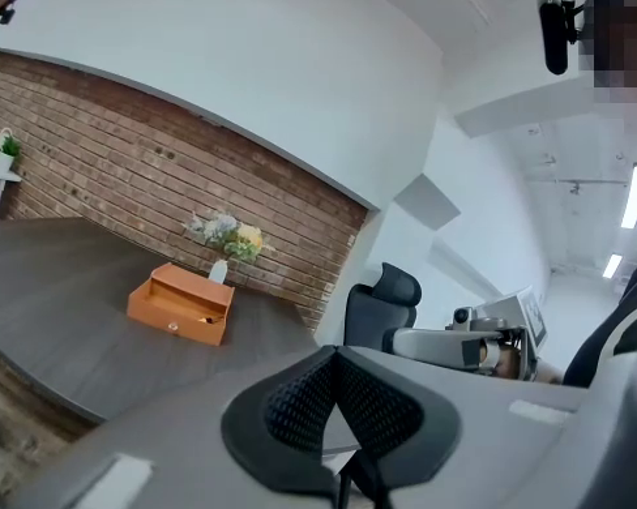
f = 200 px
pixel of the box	(x=180, y=304)
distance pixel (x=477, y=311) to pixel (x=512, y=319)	1.7 in.
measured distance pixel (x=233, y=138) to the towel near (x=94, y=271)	Not in this picture.
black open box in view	No.
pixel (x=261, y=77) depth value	27.9 in.
